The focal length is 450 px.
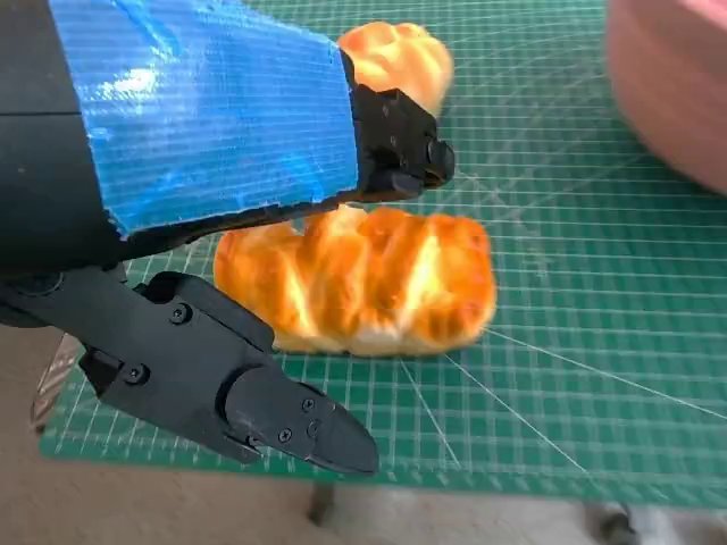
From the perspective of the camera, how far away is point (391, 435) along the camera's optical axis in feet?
0.55

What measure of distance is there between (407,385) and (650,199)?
0.15m

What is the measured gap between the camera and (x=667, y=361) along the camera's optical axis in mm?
176

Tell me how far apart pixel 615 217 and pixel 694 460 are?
10.9 cm

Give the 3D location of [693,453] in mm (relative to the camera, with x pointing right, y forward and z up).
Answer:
(120, 159, -64)

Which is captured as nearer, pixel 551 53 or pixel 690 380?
pixel 690 380

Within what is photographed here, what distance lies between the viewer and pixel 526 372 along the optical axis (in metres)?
0.18

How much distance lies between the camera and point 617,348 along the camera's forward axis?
18.0 centimetres

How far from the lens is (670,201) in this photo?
0.22m

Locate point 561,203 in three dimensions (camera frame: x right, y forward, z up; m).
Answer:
(0.098, 0.219, 0.035)

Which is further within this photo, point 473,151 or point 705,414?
point 473,151

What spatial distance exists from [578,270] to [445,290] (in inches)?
3.26

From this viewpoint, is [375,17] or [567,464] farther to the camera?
[375,17]

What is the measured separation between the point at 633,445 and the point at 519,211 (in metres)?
0.11

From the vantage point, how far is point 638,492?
15.4 cm

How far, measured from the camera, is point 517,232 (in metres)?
0.21

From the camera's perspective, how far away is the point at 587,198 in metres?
0.22

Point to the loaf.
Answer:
(360, 278)
